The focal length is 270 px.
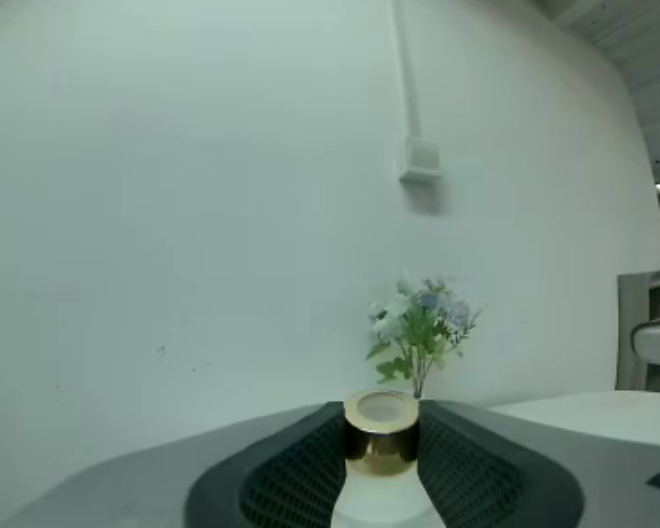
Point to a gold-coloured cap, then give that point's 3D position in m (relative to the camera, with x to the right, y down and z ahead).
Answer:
[382,445], at (0.019, 0.071, 0.093)

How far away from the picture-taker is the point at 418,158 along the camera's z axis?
51.9 cm

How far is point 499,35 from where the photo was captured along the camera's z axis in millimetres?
709

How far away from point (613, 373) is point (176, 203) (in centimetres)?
152.1

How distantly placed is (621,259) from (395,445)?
4.474 feet

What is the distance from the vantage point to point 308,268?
49.8cm

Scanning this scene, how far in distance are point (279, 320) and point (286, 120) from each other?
38.7 cm

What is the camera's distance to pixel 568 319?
644mm

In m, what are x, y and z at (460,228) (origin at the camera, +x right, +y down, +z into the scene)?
(0.296, -0.083, 0.577)

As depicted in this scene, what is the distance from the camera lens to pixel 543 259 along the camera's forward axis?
2.084ft

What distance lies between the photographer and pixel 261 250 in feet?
1.59

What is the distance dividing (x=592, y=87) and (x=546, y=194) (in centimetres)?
97.7

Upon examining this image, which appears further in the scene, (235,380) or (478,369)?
(478,369)

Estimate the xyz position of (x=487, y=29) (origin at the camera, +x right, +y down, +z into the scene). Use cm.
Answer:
(52.4, -84.9, 69.6)

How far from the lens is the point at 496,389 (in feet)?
1.84

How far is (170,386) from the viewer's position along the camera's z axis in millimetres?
427

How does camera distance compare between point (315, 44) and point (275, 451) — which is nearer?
point (275, 451)

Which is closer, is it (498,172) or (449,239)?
(449,239)
